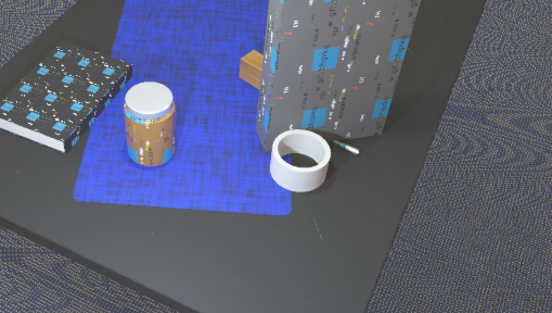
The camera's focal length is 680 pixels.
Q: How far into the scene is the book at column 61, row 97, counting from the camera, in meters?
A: 1.132 metres.
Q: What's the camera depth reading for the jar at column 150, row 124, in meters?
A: 1.008 metres.
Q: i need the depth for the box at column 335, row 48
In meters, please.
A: 1.006 metres.
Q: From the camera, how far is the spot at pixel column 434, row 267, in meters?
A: 2.170 metres.
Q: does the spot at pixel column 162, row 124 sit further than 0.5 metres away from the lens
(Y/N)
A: Y.
